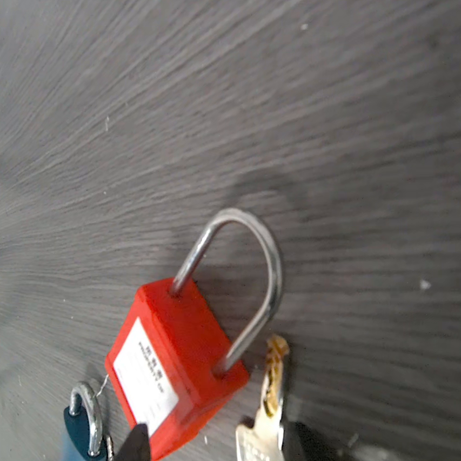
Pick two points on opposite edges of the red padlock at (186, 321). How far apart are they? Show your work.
Real span: about 4.0 cm
Edge pixels: (148, 283), (247, 380)
Span in the image = sqrt((247 - 148)^2 + (380 - 283)^2) = 139 px
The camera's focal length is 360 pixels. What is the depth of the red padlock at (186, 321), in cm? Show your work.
Depth = focal length * real span / span in the image = 360 * 4.0 / 139 = 10.4 cm
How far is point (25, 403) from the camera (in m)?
0.32
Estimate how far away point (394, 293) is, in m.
0.07
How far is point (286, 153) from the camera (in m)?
0.09
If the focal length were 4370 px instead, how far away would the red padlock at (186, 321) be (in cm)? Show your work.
Depth = focal length * real span / span in the image = 4370 * 4.0 / 139 = 125.8 cm
